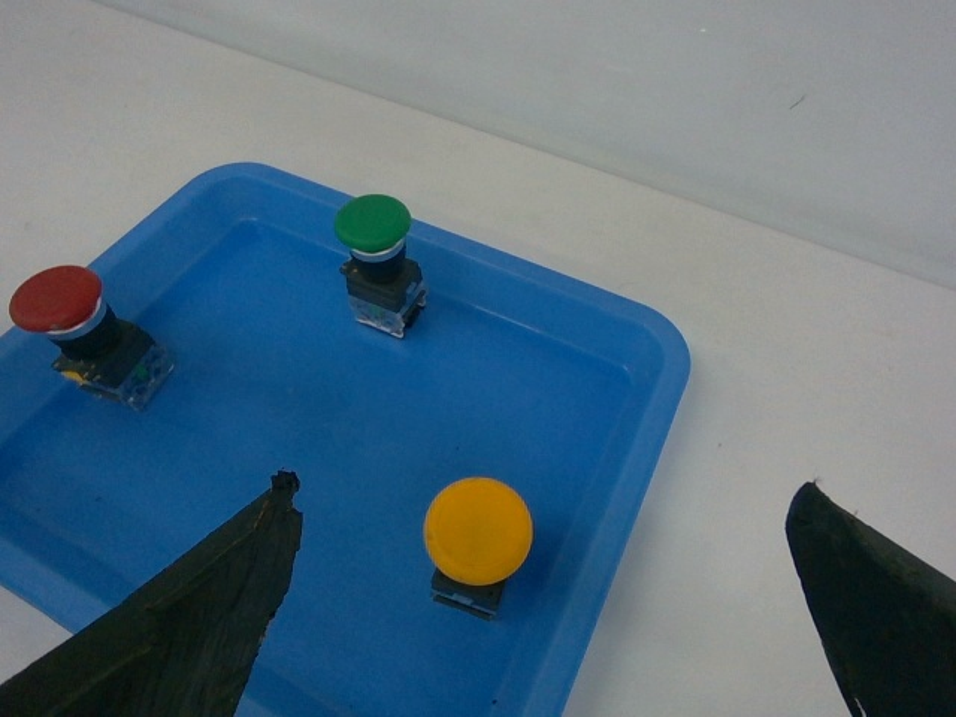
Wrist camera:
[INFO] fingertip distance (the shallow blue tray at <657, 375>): 211 millimeters.
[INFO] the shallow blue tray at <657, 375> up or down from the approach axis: Down.
